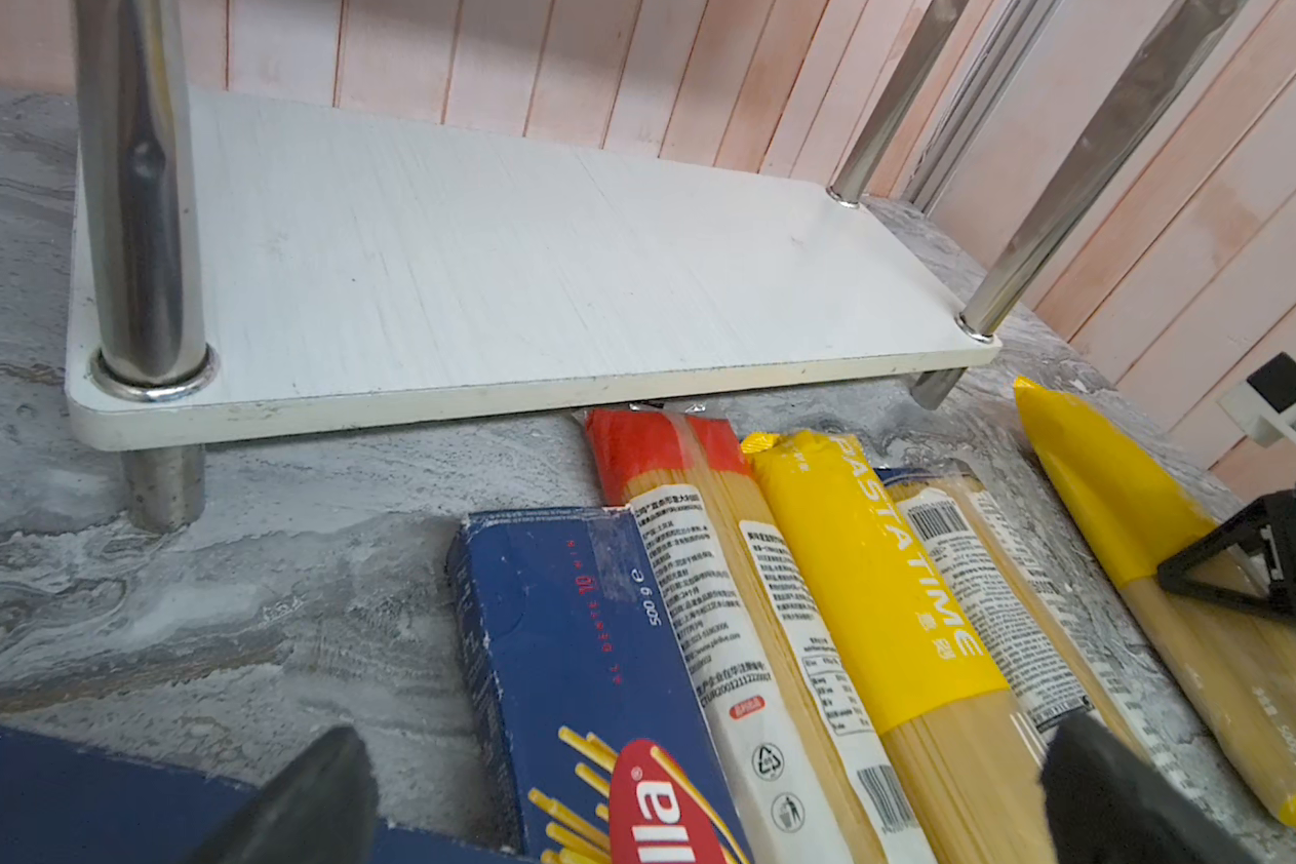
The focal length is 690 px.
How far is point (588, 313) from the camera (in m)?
0.321
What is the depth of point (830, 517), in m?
0.348
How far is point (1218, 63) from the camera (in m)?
0.697
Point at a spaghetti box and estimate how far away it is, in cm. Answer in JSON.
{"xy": [593, 725], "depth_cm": 21.4}
